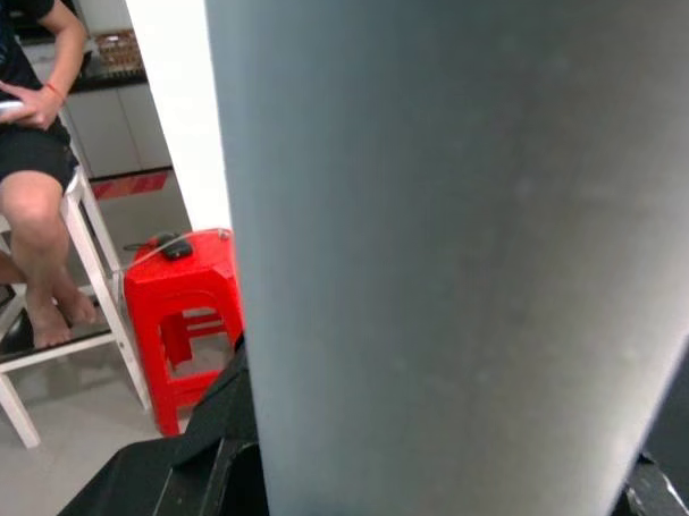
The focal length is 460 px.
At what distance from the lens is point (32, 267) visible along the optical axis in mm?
1055

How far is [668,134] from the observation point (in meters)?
0.040

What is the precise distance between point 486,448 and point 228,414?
37 mm

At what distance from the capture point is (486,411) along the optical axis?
52 millimetres

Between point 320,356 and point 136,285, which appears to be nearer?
point 320,356

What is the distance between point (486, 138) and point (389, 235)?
0.013 m

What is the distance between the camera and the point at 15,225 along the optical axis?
96.2 cm

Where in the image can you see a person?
[26, 146]

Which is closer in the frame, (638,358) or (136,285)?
(638,358)

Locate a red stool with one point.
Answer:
(192, 311)

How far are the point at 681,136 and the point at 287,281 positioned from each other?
40 mm

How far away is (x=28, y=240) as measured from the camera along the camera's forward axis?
98.4cm

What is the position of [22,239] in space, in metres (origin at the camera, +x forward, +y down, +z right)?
(0.983, -0.039, -0.694)

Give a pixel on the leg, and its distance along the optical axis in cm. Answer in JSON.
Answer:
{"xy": [459, 272], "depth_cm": 4.5}

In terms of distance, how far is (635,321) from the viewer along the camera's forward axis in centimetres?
4.8

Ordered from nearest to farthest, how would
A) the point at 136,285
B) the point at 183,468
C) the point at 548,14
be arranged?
1. the point at 548,14
2. the point at 183,468
3. the point at 136,285

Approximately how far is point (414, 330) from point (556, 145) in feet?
0.074

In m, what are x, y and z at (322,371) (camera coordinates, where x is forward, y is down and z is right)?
(0.054, 0.013, -0.003)

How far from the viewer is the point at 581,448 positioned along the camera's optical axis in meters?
0.054

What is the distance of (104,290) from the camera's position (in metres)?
1.170
